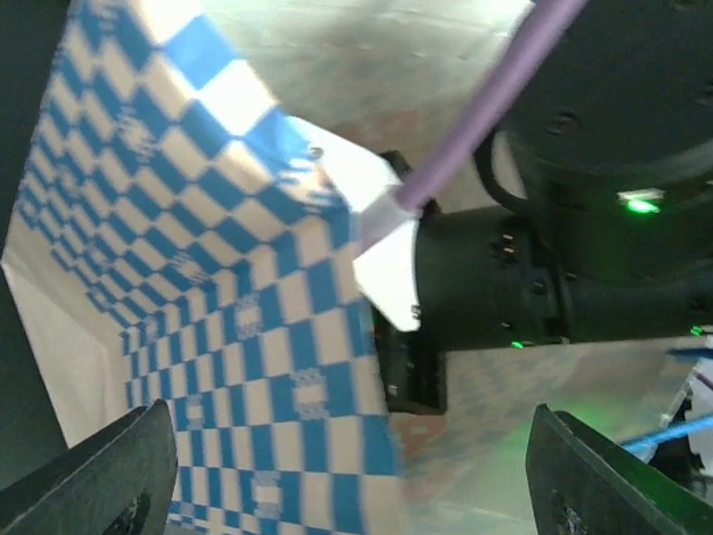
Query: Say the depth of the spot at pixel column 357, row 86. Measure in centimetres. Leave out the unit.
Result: 23.5
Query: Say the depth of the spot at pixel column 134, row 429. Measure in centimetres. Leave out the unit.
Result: 8.0
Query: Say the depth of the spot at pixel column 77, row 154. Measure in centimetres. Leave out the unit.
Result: 16.5
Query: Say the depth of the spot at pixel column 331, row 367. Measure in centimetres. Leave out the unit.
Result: 13.3
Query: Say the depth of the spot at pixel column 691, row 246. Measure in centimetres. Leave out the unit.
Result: 13.3
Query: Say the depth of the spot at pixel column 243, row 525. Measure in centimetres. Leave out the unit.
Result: 17.2
